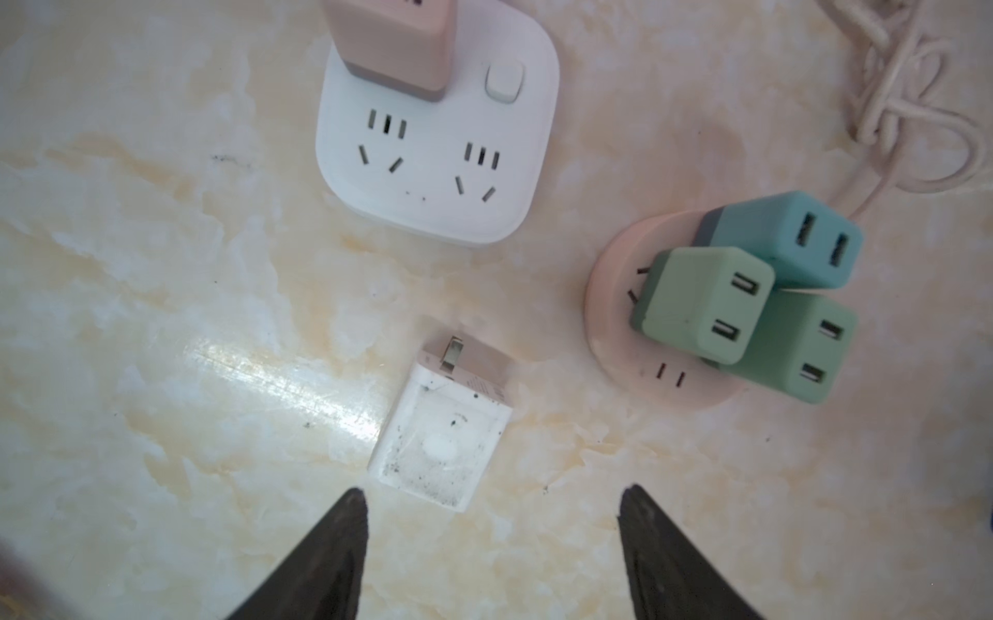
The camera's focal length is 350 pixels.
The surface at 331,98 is 3.0 cm above the work surface.
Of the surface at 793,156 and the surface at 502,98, the surface at 793,156 is lower.
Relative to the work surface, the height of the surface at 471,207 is 3.0 cm.
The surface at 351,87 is 3.0 cm above the work surface.
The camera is 19.1 cm above the work surface.
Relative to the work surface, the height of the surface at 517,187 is 2.9 cm.
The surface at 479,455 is 3.1 cm above the work surface.
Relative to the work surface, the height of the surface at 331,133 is 3.0 cm.
